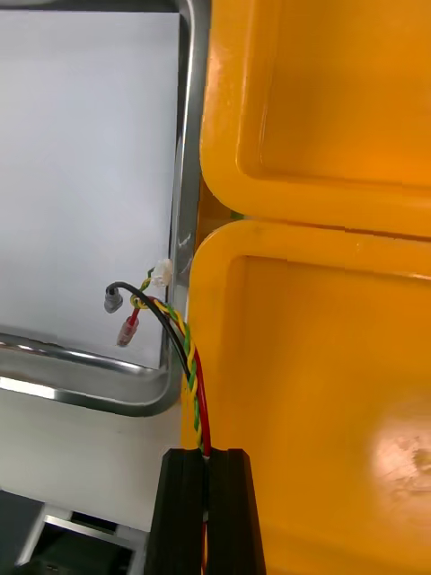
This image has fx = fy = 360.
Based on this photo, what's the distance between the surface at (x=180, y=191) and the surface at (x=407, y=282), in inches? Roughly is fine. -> It's about 5 inches.
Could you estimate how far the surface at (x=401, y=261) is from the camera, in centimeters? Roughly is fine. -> The depth is 14 centimeters.
